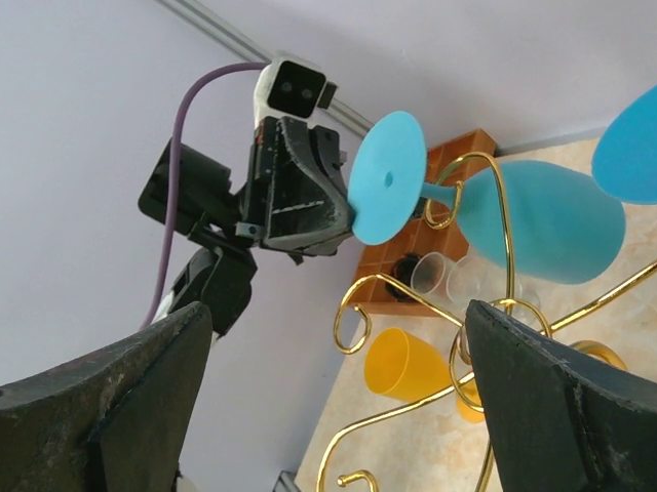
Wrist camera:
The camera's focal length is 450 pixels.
> Which is farther out, the surface at x=152, y=157 or the surface at x=394, y=120?
Options: the surface at x=152, y=157 | the surface at x=394, y=120
the surface at x=152, y=157
> which one is more distant the surface at x=75, y=31 or the surface at x=379, y=145
Options: the surface at x=379, y=145 | the surface at x=75, y=31
the surface at x=75, y=31
> Could you estimate how far the surface at x=392, y=454 is from the camera?
Options: 127.6 centimetres | 238.5 centimetres | 68.3 centimetres
68.3 centimetres
> Ranking the surface at x=1, y=309 and the surface at x=401, y=149 by distance from the camera, which comes out farther?
Options: the surface at x=401, y=149 | the surface at x=1, y=309
the surface at x=1, y=309
